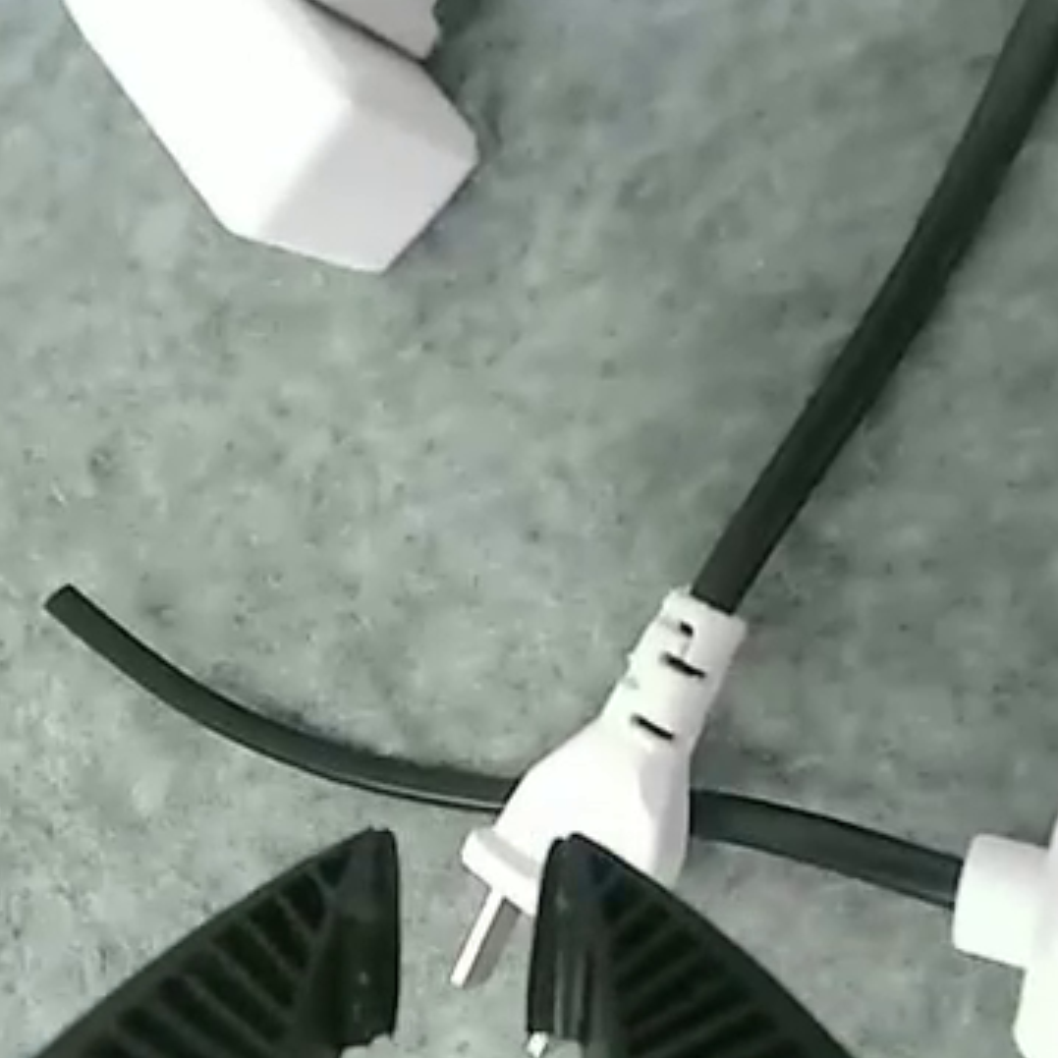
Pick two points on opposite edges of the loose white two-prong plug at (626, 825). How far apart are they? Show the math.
Physical size ≈ 1.9 cm
Opposite edges: (545, 758), (679, 868)
Size in pixels = sqrt((679 - 545)^2 + (868 - 758)^2) = 173 px
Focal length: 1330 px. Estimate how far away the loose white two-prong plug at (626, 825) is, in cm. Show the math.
Distance from the camera = focal length * physical size / size in pixels = 1330 * 1.9 / 173 = 14.6 cm
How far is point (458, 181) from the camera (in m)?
0.152
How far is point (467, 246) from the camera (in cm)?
15.8
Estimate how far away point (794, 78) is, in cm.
13.7
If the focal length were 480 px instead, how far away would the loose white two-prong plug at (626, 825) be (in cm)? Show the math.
Distance from the camera = focal length * physical size / size in pixels = 480 * 1.9 / 173 = 5.3 cm
